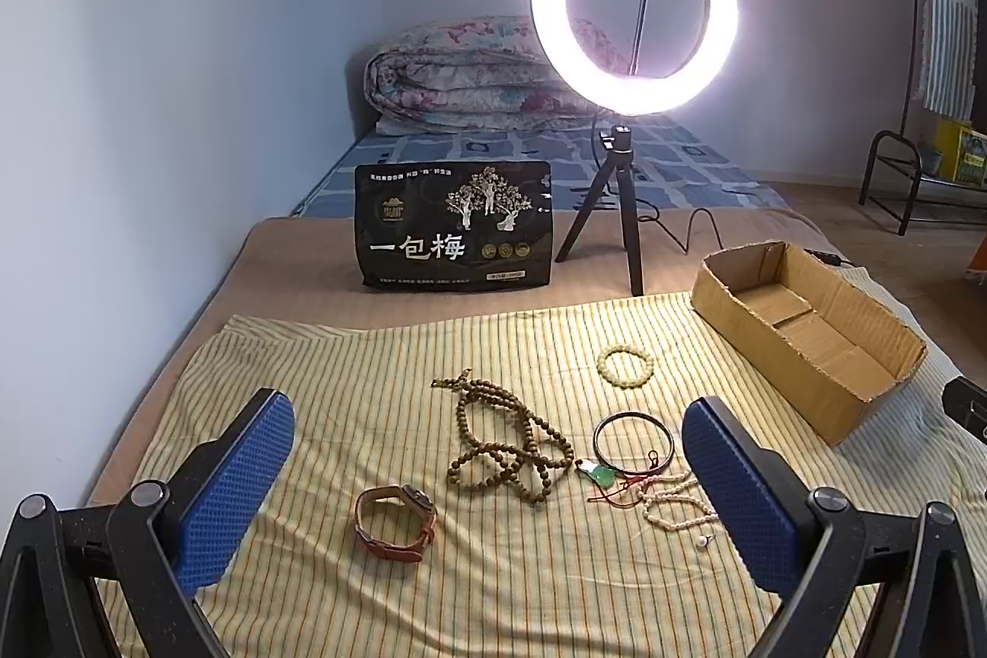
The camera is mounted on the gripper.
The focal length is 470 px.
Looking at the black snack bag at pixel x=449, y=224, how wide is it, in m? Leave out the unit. 0.153
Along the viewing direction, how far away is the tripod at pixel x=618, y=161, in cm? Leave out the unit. 53.4
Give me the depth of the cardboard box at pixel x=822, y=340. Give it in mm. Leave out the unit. 439
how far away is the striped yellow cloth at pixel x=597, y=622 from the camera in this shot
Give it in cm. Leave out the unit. 22.8
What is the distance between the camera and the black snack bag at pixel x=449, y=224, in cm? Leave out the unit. 54.9
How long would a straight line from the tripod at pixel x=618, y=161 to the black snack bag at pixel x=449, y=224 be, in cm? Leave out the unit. 21.4
